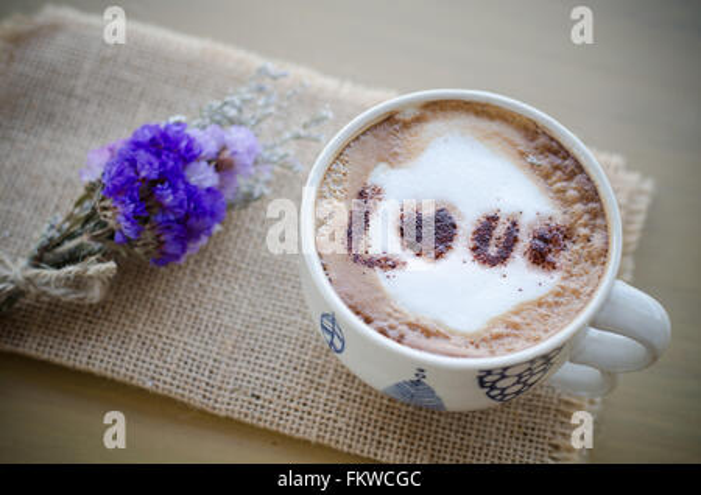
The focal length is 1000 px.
required jaw opening for the white ceramic coffee cup at (505, 375) ... 4 in.
the cup rim at (480, 98) aperture needed ... 4 in.
est. distance the cup rim at (480, 98) to the white ceramic coffee cup at (505, 375) ... 4 in.
the cup rim at (480, 98) depth (from camera) ... 12 in.
